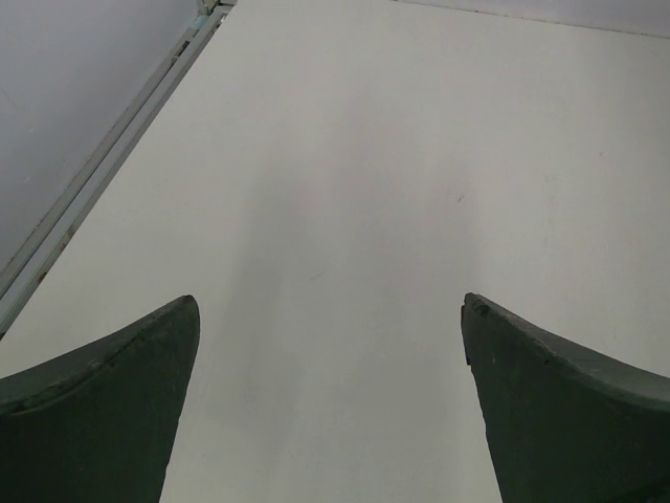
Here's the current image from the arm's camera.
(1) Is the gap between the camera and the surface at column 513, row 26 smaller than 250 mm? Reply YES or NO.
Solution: NO.
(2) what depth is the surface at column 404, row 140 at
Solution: 13.4 in.
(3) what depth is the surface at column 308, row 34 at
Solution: 16.6 in.
